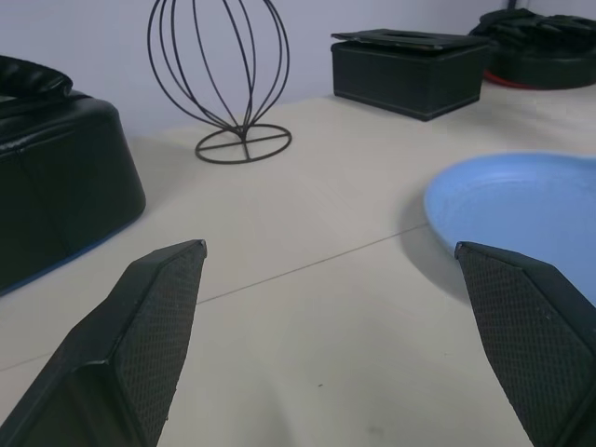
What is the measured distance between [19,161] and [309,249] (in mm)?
221

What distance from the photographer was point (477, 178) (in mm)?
329

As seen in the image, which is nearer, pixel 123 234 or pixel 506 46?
pixel 123 234

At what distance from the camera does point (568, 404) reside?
0.06 metres

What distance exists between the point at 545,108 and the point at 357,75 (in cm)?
26.6

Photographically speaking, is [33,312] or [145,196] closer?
[33,312]

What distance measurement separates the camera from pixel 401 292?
0.24 m

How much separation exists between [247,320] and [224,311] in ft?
0.06

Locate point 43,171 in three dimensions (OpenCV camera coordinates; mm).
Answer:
(-194, -40, 275)

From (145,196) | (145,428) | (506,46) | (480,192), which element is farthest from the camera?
(506,46)

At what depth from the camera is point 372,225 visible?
0.30 metres

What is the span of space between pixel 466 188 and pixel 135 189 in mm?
304

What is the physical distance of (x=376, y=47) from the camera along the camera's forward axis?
0.53 metres

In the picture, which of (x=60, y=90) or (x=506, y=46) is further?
(x=506, y=46)

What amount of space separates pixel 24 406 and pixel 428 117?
1.700ft

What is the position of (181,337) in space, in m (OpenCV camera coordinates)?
(-0.026, 0.025, 0.080)

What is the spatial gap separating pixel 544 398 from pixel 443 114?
0.50 meters

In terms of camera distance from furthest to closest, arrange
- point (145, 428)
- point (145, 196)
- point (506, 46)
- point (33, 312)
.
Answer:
1. point (506, 46)
2. point (145, 196)
3. point (33, 312)
4. point (145, 428)

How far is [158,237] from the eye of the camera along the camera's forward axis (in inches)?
12.90

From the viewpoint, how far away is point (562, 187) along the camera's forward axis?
1.028ft

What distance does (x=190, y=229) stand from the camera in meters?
0.33

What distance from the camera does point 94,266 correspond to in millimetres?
301

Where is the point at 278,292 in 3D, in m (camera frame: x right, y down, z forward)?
(-0.014, 0.046, 0.249)
